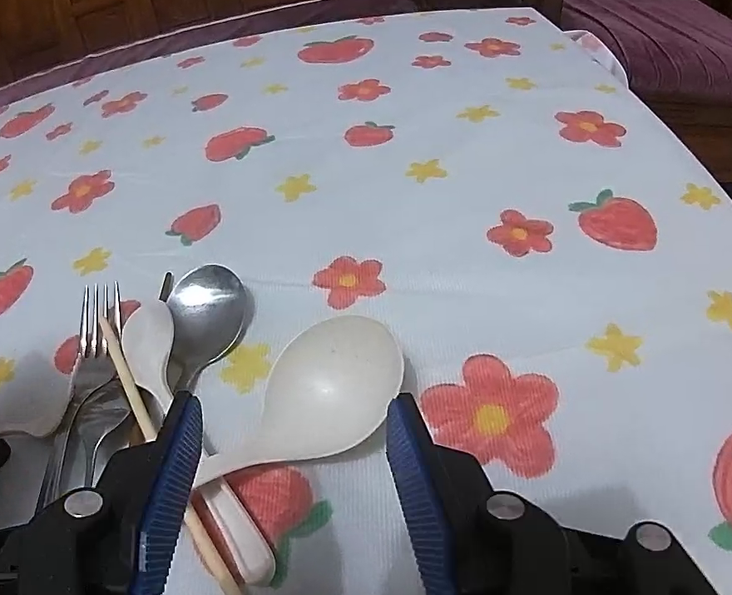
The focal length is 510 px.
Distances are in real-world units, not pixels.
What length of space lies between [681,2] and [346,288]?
1.23 meters

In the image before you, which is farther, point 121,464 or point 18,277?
point 18,277

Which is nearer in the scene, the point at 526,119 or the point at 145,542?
the point at 145,542

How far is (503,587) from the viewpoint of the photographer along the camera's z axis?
0.216ft

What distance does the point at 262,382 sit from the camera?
21.4 cm

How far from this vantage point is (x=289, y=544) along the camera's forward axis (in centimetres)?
16.4

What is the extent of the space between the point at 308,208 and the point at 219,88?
0.778 feet

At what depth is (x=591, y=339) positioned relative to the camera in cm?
21.2

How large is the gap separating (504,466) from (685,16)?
1089 mm

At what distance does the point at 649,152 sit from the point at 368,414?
270mm

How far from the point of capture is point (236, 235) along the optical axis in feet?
0.94

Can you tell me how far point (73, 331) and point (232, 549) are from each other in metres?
0.16

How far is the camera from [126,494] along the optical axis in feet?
0.26

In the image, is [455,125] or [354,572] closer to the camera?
[354,572]

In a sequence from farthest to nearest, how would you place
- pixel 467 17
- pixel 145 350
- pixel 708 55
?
pixel 708 55 > pixel 467 17 > pixel 145 350

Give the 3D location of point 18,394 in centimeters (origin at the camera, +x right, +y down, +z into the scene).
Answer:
(-17.7, 5.2, 21.7)

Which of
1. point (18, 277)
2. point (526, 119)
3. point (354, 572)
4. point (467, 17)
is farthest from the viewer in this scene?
point (467, 17)

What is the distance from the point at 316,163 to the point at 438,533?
0.28 meters

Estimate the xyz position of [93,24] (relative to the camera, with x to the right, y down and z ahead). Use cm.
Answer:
(-67.8, -70.6, 104.4)

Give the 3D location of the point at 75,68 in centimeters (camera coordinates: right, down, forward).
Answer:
(-67.8, -55.0, 99.0)

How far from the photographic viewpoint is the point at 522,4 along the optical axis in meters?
0.70

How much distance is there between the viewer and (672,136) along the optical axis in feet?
1.05

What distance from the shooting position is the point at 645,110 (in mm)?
348
